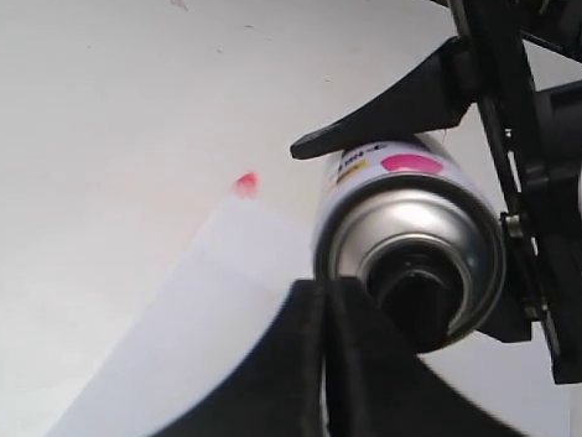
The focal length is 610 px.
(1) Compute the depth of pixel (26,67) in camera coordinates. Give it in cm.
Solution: approx. 44.2 cm
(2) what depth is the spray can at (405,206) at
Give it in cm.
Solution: approx. 15.5 cm
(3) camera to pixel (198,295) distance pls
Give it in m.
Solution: approx. 0.333 m
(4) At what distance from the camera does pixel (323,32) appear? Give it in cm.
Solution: approx. 60.2 cm
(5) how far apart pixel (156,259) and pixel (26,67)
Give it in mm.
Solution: approx. 198 mm
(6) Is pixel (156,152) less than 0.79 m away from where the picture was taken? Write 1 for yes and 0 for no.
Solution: 1
